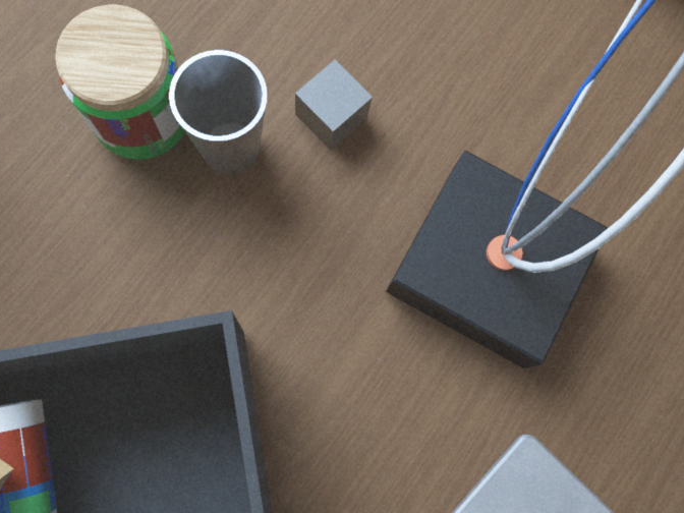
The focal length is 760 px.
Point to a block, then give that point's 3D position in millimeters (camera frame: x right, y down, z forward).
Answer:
(332, 104), at (-8, -118, 590)

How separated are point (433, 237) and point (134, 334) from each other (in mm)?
226

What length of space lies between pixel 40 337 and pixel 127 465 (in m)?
0.119

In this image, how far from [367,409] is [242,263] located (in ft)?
0.495

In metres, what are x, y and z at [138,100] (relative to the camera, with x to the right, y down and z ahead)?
(-0.138, -0.106, 0.518)

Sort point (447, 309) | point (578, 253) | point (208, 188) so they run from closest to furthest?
point (578, 253), point (447, 309), point (208, 188)

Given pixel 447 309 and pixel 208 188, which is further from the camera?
pixel 208 188

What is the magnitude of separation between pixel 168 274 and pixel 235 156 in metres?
0.111

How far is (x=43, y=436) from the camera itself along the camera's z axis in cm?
50.1

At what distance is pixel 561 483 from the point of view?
1.872ft

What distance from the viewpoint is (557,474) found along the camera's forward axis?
22.52 inches

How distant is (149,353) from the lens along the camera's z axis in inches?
22.04

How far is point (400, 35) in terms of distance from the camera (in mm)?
653

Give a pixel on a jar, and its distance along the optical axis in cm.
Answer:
(120, 79), 51.3 cm

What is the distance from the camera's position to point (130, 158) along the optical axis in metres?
0.608

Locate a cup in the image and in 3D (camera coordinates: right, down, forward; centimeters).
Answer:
(221,108), at (-9.5, -11.7, 59.8)

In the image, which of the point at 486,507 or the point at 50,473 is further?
the point at 486,507

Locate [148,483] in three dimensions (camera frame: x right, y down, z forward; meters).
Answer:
(-0.143, 0.168, 0.561)

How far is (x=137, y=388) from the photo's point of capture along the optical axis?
0.575 metres

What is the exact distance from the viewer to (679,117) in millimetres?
653
